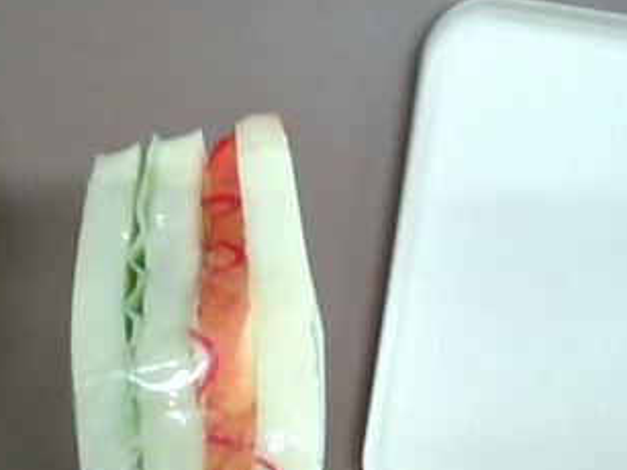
1. What is the distance between the camera and pixel (115, 225) in cm?
About 14.8 centimeters from the camera.
2. What is the distance between the camera and the sandwich near (201, 374) in cm?
About 13.5 centimeters from the camera.
3. What is the distance between the camera and the tray near (568, 291) in cm?
About 41.5 centimeters from the camera.
4. What is the distance between the camera and pixel (350, 311) in cm?
About 40.5 centimeters from the camera.
5. What is the distance between the camera and pixel (178, 446) in cm?
About 13.1 centimeters from the camera.
